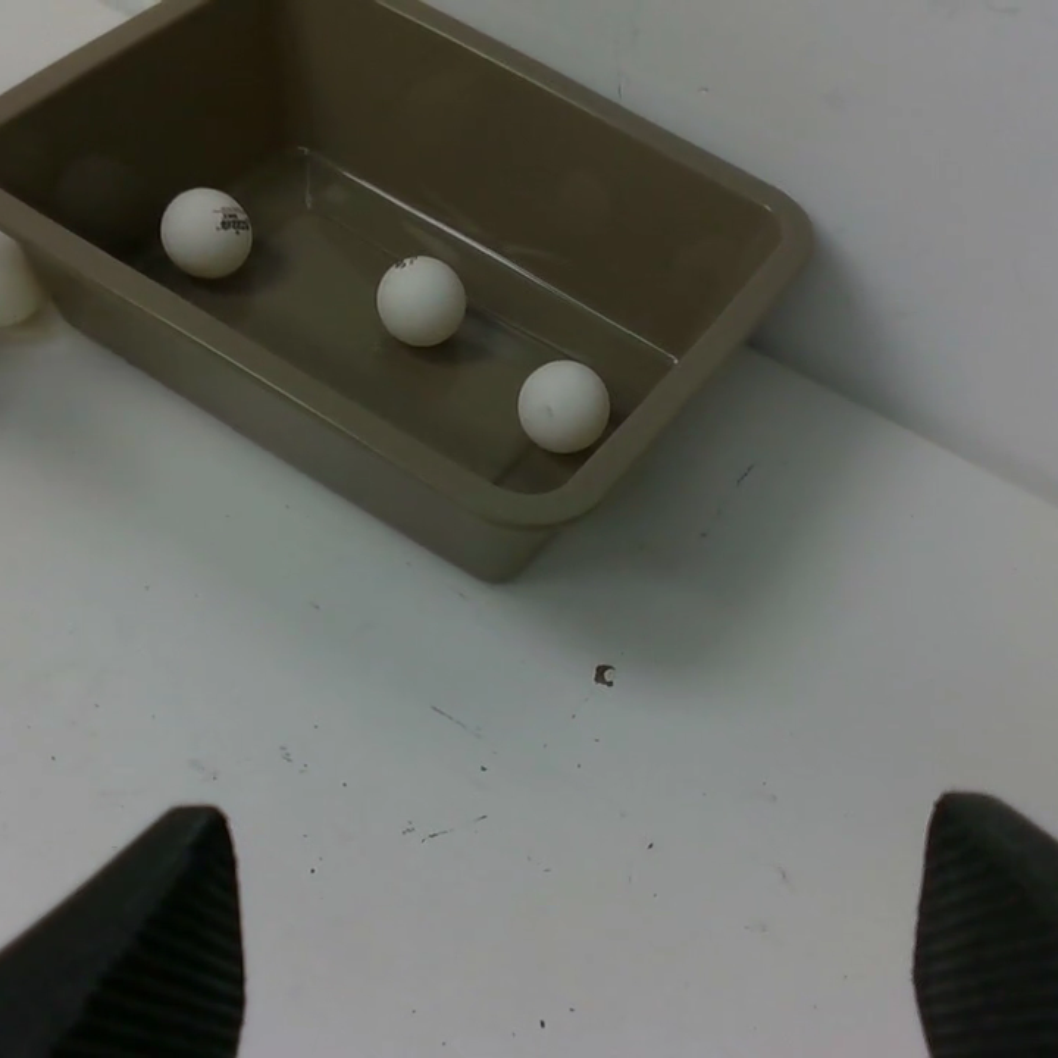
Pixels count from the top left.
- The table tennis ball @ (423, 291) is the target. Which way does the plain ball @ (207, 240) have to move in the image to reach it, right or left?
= right
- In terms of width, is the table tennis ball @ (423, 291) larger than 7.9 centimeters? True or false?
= false
